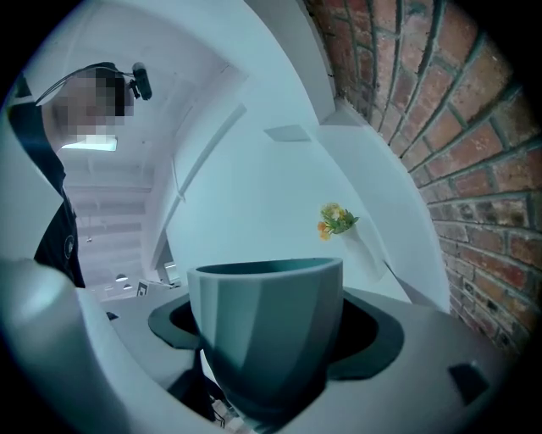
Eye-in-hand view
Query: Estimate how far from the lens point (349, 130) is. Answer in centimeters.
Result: Approximately 38 centimeters
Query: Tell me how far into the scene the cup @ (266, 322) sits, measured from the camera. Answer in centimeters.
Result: Approximately 5 centimeters
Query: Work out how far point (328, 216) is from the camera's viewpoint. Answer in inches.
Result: Approximately 17 inches
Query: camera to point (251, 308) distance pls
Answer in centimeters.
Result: Approximately 5 centimeters
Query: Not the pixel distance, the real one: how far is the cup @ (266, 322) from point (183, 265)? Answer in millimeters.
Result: Approximately 1998 millimeters
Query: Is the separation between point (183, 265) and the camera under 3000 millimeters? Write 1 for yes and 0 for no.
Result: 1
